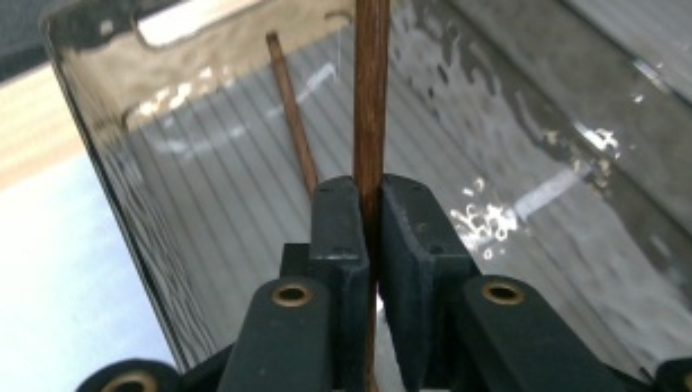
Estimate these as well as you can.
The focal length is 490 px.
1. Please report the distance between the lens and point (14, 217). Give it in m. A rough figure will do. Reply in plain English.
That's 0.24 metres.
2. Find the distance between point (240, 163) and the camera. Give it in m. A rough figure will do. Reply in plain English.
Around 0.25 metres.
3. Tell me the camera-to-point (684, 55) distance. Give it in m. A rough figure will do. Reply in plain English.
I'd estimate 0.28 metres.
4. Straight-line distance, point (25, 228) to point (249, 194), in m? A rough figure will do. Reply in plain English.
Around 0.11 metres, point to point.
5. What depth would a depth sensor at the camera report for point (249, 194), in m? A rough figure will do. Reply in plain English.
0.24 metres.
